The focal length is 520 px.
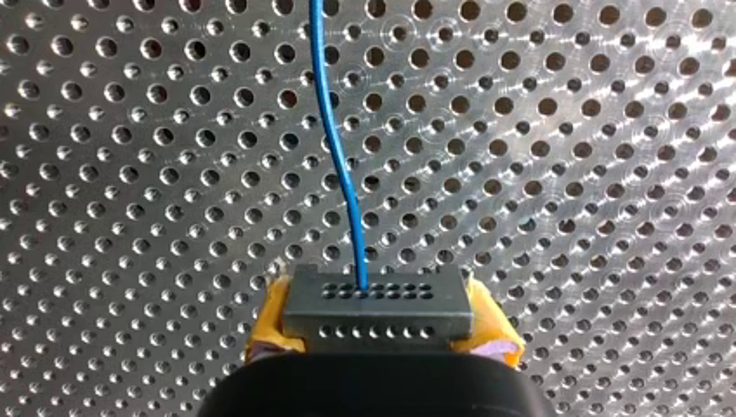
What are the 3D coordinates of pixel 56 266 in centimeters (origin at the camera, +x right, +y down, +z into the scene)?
(-17.0, 2.4, 28.4)

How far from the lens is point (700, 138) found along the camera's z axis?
0.248 m

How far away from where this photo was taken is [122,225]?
0.907 feet

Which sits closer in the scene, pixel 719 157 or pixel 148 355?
pixel 719 157

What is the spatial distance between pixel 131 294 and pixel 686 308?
30.8cm

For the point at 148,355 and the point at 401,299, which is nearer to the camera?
the point at 401,299

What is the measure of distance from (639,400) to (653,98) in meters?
0.183

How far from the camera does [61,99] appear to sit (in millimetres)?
246

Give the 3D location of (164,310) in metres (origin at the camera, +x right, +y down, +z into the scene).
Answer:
(-0.116, 0.049, 0.295)

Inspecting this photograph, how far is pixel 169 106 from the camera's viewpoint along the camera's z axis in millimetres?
246

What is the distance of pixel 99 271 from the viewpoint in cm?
28.5

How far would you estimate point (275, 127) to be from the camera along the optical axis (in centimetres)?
24.9

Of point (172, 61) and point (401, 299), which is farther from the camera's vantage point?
point (172, 61)

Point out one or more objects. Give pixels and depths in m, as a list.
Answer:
- grey connector (377,304): 0.116 m

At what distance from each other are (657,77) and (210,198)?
8.60 inches

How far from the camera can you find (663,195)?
0.260 meters

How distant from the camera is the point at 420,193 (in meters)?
0.262

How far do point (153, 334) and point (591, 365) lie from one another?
257 mm
